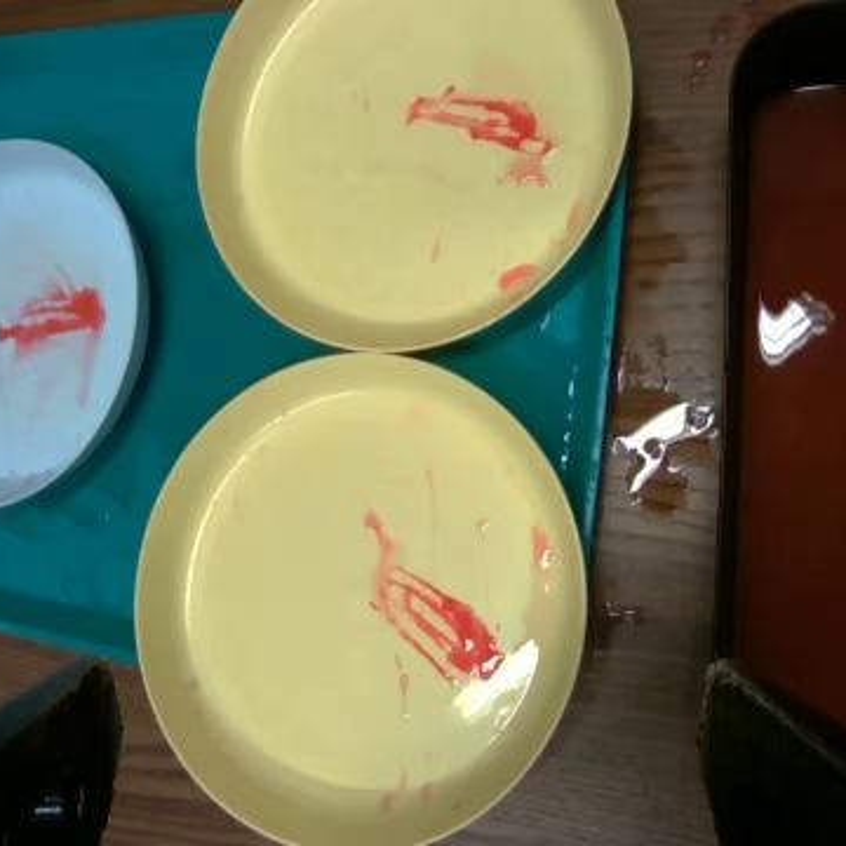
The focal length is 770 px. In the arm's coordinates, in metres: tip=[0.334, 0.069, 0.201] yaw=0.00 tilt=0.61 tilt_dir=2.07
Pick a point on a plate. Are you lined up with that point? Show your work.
Plate: at (363, 574)
Spot straight below the gripper: (574, 569)
Error right in the image ≈ -0.084 m
Error up in the image ≈ -0.006 m
Image right, in the arm's axes = (cos(yaw), sin(yaw)) = (cos(0.00), sin(0.00)) = (1.000, 0.000)
Image up, in the arm's axes = (-sin(yaw), cos(yaw)) = (0.000, 1.000)
Move = error right · image right + error up · image up = -0.084 · (1.000, 0.000) + (-0.006) · (0.000, 1.000) = (-0.084, -0.006) m
Target = tip + move = (0.334, 0.069) + (-0.084, -0.006) = (0.250, 0.063) m
Length of the move = √((-0.084)² + (-0.006)²) = 0.084 m
Lined up (within 0.02 m)? 0.084 ≥ 0.02, so no
